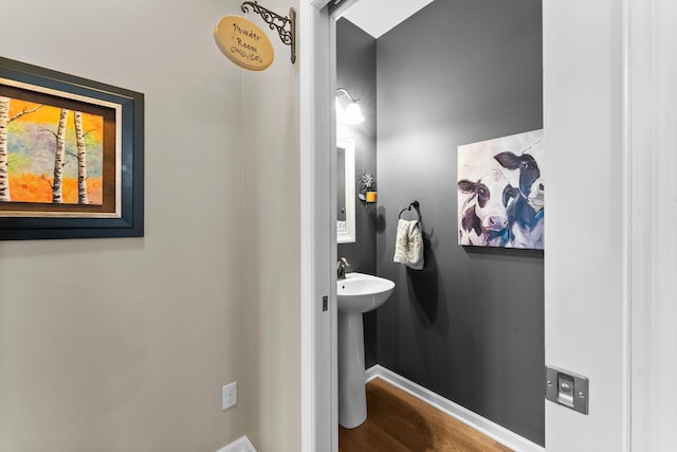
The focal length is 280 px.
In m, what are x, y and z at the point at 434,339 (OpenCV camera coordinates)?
(0.68, 0.81, 2.02)

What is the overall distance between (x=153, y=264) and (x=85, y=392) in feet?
1.75

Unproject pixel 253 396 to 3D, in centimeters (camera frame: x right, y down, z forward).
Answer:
(-45, 90, 149)

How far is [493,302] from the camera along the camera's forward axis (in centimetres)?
172

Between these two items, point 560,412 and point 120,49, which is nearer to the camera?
point 560,412

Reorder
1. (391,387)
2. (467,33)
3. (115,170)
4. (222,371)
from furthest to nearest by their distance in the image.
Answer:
(391,387)
(467,33)
(222,371)
(115,170)

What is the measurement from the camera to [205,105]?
1.41 m

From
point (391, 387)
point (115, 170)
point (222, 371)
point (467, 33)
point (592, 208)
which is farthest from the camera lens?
point (391, 387)

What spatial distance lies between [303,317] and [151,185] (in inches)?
34.9

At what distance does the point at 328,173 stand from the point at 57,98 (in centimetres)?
104

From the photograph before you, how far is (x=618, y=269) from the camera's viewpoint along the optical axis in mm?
445

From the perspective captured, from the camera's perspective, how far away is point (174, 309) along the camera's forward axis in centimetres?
133

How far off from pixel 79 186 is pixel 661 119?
5.33 ft

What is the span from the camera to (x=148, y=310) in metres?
1.26

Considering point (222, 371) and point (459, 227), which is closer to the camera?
point (222, 371)

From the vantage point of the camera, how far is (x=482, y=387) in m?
1.77

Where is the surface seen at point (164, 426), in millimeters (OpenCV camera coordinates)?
(-796, 914, 1295)

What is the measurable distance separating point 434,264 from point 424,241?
17 centimetres

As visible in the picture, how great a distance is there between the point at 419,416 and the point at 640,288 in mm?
1903

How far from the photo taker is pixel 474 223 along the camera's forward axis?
5.83 ft

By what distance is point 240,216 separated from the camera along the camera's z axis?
1.55 m

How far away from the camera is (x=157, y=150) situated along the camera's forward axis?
1.27 metres

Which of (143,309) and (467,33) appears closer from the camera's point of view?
(143,309)
